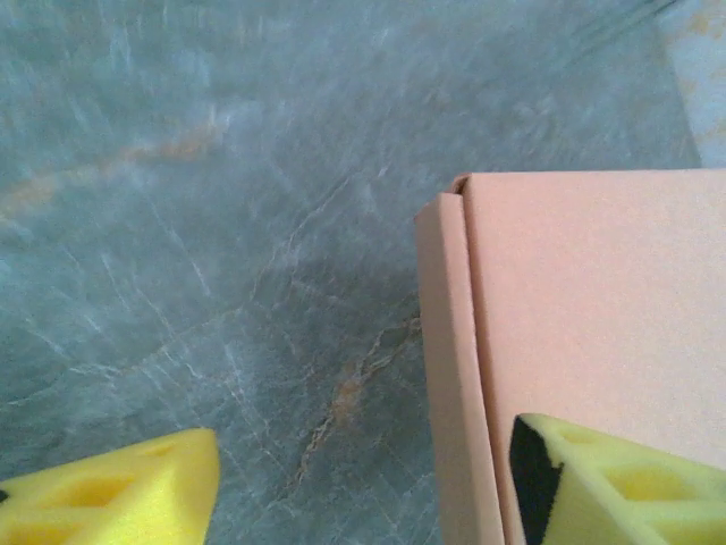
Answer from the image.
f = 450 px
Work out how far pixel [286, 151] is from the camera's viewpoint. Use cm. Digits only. 16
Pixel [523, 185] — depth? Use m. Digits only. 0.13
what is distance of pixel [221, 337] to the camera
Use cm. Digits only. 14
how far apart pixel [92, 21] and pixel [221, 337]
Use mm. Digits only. 101
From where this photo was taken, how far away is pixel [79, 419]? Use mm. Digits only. 109
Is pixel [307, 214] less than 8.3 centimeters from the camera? no
